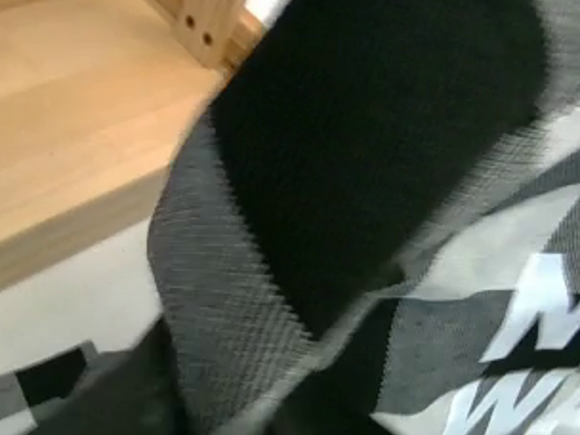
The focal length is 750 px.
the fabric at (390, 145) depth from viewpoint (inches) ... 3.3
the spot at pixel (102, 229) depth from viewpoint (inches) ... 18.1
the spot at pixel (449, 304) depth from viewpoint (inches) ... 5.3
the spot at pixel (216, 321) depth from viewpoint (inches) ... 3.7
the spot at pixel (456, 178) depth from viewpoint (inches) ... 3.2
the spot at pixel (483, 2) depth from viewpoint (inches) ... 3.2
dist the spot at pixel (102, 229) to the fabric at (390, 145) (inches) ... 15.6
